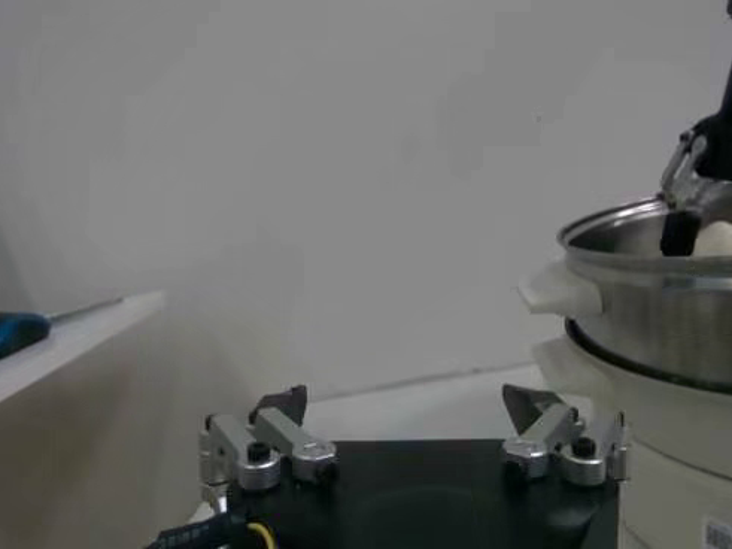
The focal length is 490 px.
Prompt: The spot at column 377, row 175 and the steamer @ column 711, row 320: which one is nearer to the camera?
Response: It looks like the steamer @ column 711, row 320 is nearer.

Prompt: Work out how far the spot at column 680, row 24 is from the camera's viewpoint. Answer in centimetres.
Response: Roughly 58.6 cm from the viewpoint.

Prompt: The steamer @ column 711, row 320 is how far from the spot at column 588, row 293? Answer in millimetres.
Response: ~73 mm

